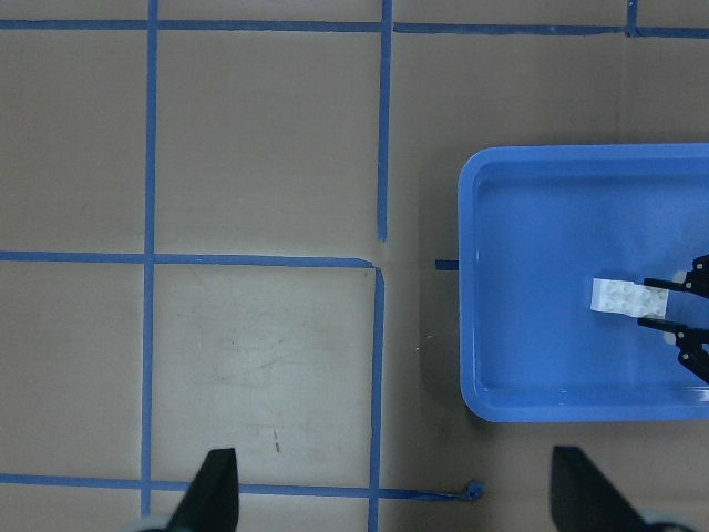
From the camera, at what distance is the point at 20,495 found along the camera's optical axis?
55.2 cm

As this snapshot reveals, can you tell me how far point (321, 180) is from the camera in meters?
0.53

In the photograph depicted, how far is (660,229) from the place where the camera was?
523 millimetres

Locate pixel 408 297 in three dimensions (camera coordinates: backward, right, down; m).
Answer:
(-0.534, 0.053, 0.031)

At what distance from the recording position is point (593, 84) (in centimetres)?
52.3

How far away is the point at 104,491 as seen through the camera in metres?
0.55

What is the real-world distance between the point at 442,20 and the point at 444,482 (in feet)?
1.57

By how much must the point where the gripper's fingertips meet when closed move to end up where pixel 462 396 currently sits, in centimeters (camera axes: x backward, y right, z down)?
(-34.5, 9.1, 6.8)

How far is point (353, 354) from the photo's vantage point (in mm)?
538

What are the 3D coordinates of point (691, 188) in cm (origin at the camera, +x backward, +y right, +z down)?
(-52.0, 34.0, -8.0)

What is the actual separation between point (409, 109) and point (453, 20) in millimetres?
100

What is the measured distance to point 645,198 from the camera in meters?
0.52

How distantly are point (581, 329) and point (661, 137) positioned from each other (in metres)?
0.21

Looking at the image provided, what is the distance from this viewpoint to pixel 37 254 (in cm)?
54.4

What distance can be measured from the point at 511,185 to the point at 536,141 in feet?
0.17

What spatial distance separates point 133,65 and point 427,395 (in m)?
0.46

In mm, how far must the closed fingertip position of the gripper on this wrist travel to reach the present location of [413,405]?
389

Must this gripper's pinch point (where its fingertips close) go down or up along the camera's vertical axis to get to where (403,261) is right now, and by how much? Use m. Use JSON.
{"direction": "up", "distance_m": 0.065}

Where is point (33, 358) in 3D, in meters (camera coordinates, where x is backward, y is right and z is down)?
(-0.547, -0.345, 0.096)

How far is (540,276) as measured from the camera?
0.53m

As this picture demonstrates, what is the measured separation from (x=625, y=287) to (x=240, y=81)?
439 millimetres

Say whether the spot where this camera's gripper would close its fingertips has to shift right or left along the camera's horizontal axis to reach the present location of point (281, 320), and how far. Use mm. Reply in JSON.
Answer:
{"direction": "left", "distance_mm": 91}
